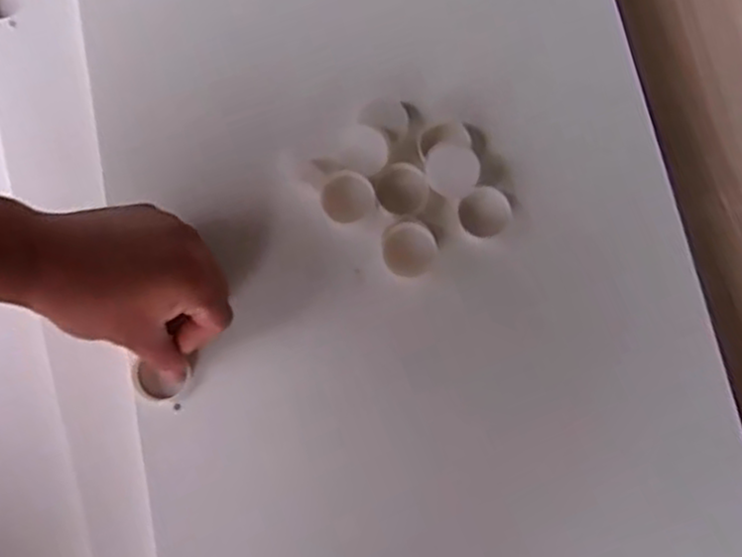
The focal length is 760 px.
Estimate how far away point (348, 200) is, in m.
0.508
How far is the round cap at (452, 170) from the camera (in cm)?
51.9
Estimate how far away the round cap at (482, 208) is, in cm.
52.5
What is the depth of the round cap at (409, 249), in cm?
50.2
